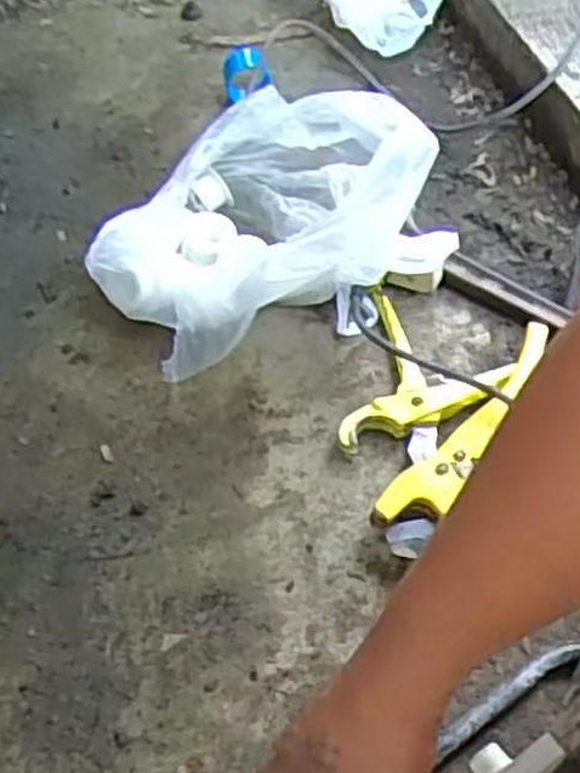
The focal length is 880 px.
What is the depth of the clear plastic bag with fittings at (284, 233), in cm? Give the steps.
Opposite edges: (129, 320), (411, 111)
Real size across the view ≈ 29.8 cm
Apparent size = √((411 − 129)² + (320 − 111)²) = 351 px
Depth = focal length × real size / apparent size = 880 × 29.8 / 351 = 74.7 cm
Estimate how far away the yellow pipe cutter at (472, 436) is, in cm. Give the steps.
Opposite edges: (545, 325), (374, 523)
Real size across the view ≈ 20.8 cm
Apparent size = √((545 − 374)² + (523 − 325)²) = 262 px
Depth = focal length × real size / apparent size = 880 × 20.8 / 262 = 69.9 cm
